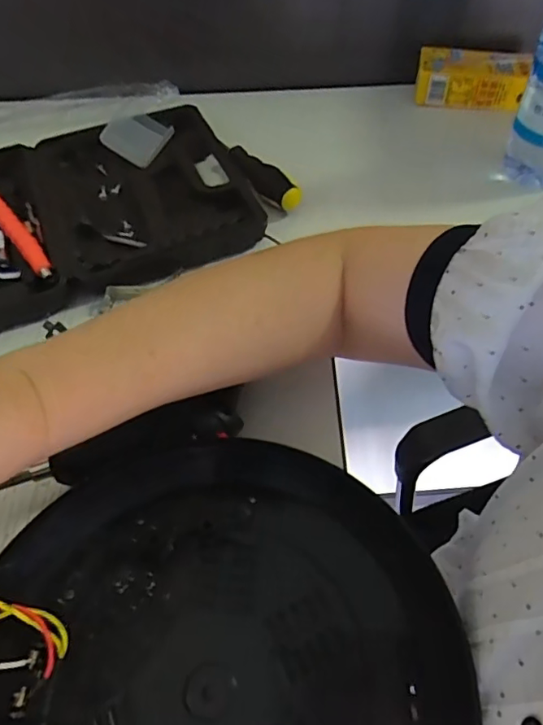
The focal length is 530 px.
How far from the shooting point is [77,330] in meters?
0.275

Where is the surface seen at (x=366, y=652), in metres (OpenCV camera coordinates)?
(0.051, 0.155, 0.280)

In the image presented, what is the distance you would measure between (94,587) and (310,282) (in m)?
0.218

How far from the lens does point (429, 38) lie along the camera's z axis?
0.629 m

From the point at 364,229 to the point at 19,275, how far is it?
0.287m

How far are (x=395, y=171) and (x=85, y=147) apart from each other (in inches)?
12.53

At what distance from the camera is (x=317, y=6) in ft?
1.919

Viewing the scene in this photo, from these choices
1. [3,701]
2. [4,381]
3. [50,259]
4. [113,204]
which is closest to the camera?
[4,381]

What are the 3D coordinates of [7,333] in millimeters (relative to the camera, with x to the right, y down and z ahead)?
(-207, -23, 436)

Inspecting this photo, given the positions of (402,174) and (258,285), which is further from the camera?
(402,174)

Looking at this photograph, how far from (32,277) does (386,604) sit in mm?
363

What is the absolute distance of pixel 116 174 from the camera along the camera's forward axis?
0.535m

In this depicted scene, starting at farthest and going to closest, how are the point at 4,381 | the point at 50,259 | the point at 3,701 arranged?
the point at 50,259, the point at 3,701, the point at 4,381

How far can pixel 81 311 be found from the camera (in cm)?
45.3

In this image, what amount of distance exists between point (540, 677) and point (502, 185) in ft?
1.435

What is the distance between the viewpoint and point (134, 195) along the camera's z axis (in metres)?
0.510

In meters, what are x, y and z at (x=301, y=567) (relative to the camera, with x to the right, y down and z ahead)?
(0.018, 0.118, 0.305)

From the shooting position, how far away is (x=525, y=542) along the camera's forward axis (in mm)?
252

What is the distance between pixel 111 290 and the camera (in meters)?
0.441

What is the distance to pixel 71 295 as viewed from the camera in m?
0.442

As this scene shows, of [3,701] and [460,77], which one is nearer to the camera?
[3,701]

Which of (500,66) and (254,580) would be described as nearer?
(254,580)

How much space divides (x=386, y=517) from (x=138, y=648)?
15.3 centimetres
